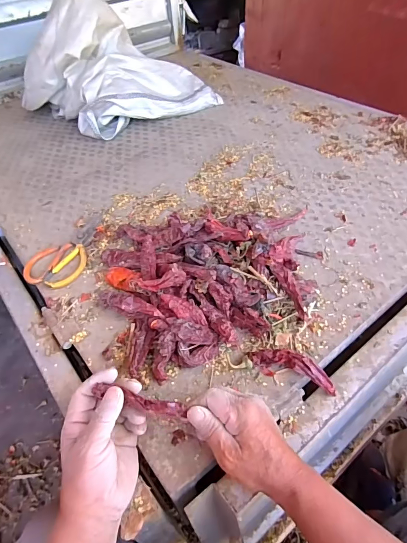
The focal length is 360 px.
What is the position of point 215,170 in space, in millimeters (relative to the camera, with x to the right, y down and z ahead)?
(26, -221, 792)

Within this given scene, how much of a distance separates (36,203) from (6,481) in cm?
68.2

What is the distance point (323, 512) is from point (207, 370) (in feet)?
0.640

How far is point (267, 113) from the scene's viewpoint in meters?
0.976

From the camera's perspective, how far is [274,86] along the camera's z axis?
1.095 metres

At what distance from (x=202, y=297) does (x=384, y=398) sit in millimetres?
405

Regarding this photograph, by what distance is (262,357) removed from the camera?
0.456 metres

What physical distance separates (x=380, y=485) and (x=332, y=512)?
624mm

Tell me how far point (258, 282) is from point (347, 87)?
1387 millimetres

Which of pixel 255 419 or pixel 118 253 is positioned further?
pixel 118 253

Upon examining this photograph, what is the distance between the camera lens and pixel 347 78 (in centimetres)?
151.9

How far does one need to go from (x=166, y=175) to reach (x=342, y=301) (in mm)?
467

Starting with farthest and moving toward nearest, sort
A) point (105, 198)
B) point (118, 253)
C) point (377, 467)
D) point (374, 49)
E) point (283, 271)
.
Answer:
point (374, 49)
point (377, 467)
point (105, 198)
point (118, 253)
point (283, 271)

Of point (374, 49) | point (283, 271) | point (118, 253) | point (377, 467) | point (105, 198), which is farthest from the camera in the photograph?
point (374, 49)

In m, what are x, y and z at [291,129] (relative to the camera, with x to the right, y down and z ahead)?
(0.223, -0.358, 0.906)

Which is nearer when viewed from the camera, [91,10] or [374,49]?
[91,10]

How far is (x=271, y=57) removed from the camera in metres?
1.770

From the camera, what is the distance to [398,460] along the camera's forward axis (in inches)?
33.81

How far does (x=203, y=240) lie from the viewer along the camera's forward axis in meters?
0.557

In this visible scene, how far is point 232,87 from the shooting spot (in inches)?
43.94

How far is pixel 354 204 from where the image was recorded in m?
0.690

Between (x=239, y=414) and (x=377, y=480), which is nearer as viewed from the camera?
(x=239, y=414)

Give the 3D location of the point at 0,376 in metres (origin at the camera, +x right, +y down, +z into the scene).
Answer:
(-0.611, 0.316, 1.085)
